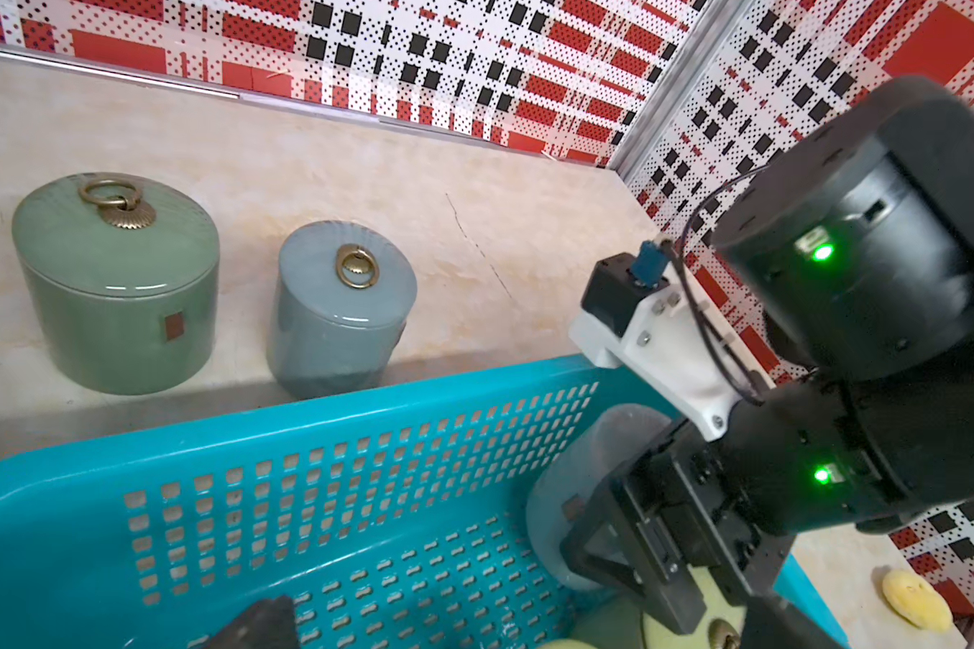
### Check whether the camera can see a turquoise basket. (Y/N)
Y

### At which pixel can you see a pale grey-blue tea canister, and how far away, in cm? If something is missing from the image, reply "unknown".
565,475, 28.6 cm

